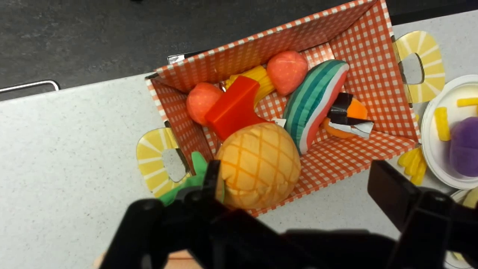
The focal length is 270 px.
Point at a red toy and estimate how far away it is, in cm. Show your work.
Location: (231, 115)
Edges: (206, 119), (254, 98)
Span in the image = √((254 − 206)² + (119 − 98)²) = 52 px
Actual span ≈ 6.0 cm
Distance from the camera = focal length × actual span ÷ span in the image = 270 × 6.0 ÷ 52 = 31.2 cm
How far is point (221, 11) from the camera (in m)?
1.206
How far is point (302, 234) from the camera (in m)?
0.096
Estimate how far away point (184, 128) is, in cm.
30.3
